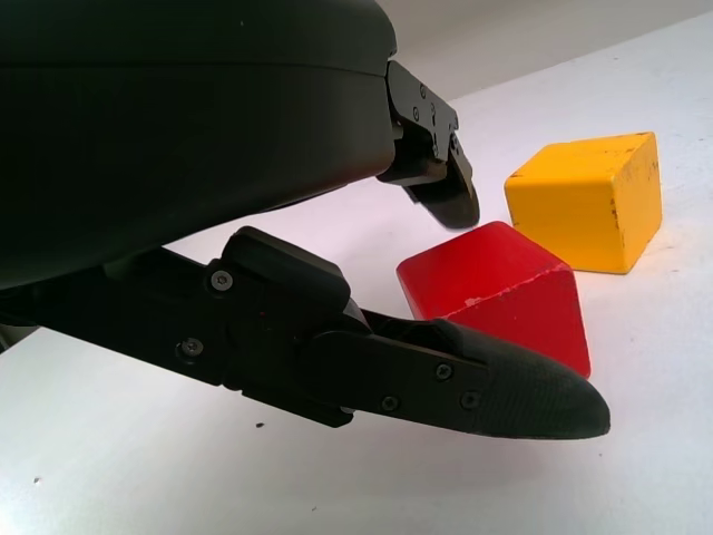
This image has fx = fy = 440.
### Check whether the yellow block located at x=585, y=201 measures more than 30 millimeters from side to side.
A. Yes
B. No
A. Yes

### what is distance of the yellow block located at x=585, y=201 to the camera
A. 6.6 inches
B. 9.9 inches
A. 6.6 inches

